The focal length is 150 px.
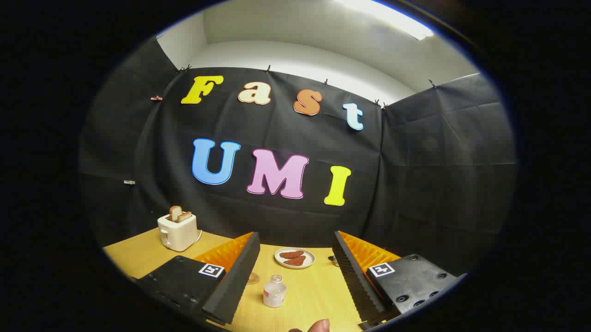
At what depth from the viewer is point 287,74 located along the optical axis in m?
0.97

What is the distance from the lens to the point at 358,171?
1.01 metres

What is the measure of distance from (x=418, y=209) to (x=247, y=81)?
1.52 meters

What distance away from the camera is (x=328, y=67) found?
1183 mm

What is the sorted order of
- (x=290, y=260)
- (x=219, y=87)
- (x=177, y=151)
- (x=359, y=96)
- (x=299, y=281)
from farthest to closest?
(x=359, y=96) → (x=219, y=87) → (x=177, y=151) → (x=290, y=260) → (x=299, y=281)

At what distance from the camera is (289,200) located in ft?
2.92

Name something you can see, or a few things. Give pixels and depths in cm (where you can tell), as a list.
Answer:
- cream toaster (177, 231)
- small clear bottle (274, 291)
- white plate (294, 257): 63.5 cm
- yellow wooden table (319, 291)
- round coaster (252, 278)

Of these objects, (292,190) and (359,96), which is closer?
(292,190)

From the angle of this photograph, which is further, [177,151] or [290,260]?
[177,151]

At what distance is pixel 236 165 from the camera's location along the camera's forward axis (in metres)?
0.84

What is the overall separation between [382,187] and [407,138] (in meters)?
0.46

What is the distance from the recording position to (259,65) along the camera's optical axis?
995 mm

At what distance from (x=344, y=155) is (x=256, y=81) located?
0.90 m

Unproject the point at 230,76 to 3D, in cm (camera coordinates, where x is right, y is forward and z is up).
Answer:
(-54.7, 86.7, 86.8)

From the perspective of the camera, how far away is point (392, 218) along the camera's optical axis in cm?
81.7

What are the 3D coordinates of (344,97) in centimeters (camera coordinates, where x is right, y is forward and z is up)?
(36.7, 105.5, 69.7)

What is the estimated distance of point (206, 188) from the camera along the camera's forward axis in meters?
0.79

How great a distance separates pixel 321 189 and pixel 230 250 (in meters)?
0.86
